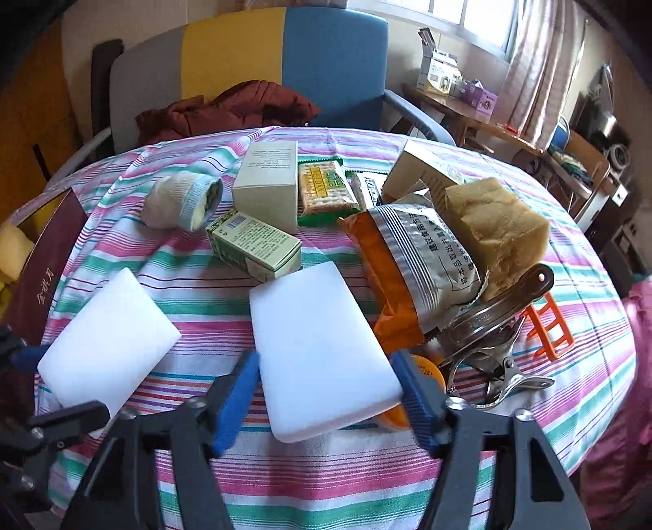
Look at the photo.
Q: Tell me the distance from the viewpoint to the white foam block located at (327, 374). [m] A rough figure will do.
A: 0.10 m
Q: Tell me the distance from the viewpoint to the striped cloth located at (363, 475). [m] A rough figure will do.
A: 0.11 m
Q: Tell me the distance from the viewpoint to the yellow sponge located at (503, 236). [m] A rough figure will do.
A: 0.12 m
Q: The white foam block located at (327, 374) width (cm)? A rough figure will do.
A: 6 cm
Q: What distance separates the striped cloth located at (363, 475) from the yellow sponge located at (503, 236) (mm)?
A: 161 mm
